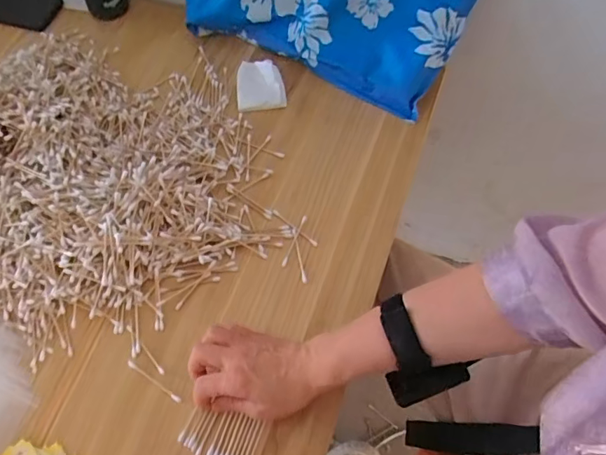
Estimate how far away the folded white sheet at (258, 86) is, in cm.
61.2
